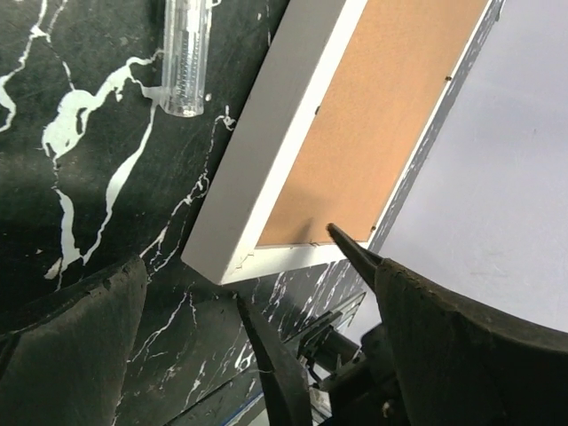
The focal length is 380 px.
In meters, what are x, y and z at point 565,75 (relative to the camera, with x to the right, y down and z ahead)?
(0.533, -0.260, 0.747)

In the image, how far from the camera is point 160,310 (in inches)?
7.36

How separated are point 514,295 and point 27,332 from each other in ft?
2.852

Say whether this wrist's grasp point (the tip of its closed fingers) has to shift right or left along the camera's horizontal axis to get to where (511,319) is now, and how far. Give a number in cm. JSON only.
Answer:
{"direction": "right", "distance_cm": 6.0}

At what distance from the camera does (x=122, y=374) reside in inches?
4.75

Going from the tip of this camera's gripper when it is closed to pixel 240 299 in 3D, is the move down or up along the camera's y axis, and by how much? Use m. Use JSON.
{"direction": "down", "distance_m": 0.040}

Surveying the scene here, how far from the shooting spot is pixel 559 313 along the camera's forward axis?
0.737 metres

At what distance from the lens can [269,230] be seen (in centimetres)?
20.8

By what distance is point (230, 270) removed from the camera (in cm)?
17.7

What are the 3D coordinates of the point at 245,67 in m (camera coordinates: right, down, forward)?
(-0.016, -0.061, 0.161)

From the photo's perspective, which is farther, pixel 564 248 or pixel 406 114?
pixel 564 248

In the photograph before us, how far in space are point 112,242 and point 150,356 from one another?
0.090 meters

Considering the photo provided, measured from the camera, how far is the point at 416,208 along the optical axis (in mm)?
848

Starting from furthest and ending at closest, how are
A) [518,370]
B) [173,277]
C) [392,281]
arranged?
1. [173,277]
2. [392,281]
3. [518,370]

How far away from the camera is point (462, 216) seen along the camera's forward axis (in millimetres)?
809

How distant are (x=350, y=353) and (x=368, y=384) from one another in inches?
13.78

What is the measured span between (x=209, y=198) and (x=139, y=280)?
0.052m

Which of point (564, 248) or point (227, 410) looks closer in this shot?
point (227, 410)

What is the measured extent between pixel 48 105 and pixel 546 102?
888mm

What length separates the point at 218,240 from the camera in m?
0.173

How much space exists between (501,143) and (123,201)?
82.7 centimetres

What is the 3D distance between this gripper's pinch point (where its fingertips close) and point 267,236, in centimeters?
6.1

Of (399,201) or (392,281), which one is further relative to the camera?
(399,201)

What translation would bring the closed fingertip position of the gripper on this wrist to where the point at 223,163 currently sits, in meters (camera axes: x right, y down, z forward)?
(-0.018, -0.041, 0.024)

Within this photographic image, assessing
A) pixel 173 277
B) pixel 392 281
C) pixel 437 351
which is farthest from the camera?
pixel 173 277

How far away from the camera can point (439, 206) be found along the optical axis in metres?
0.828

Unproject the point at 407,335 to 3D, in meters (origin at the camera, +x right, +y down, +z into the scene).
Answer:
(0.037, 0.037, 0.116)
